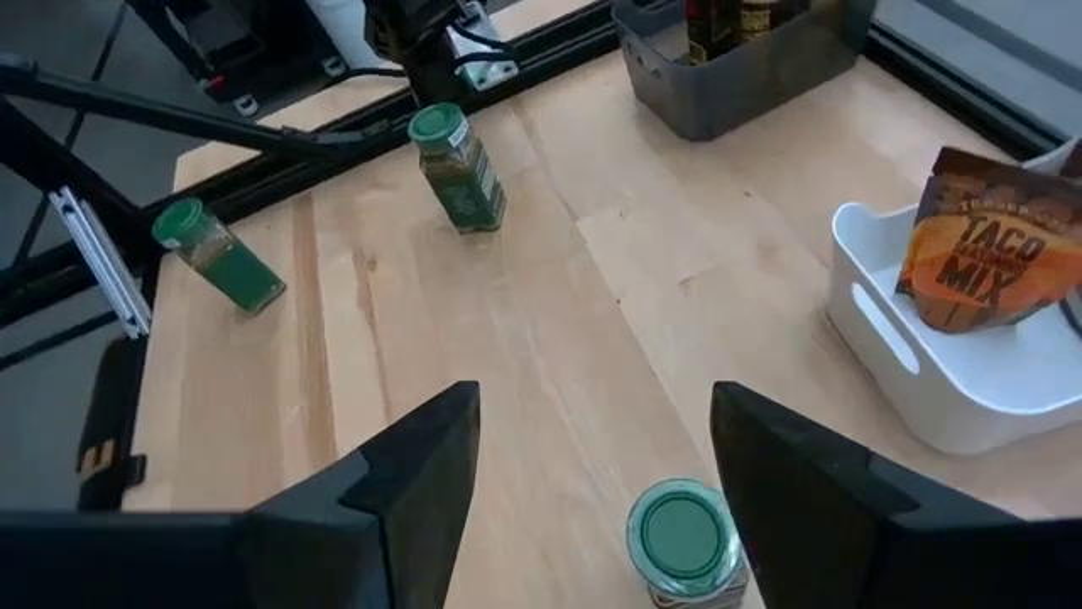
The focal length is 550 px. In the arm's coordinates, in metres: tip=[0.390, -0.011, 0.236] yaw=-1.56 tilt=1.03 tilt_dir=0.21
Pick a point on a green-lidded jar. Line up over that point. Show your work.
Green-lidded jar: at (680, 533)
Spot straight below the gripper: (679, 549)
Gap right in the image ≈ 0.001 m
Gap up in the image ≈ 0.006 m
Image right, in the arm's axes = (cos(yaw), sin(yaw)) = (cos(-1.56), sin(-1.56)) = (0.011, -1.000)
Image up, in the arm's axes = (-sin(yaw), cos(yaw)) = (1.000, 0.011)
Move = gap right · image right + gap up · image up = 0.001 · (0.011, -1.000) + 0.006 · (1.000, 0.011) = (0.006, -0.001) m
Target = tip + move = (0.390, -0.011) + (0.006, -0.001) = (0.396, -0.012) m
Distance to move = √(0.006² + (-0.001)²) = 0.006 m
Lined up before the move (within 0.02 m)? 0.006 < 0.02, so yes
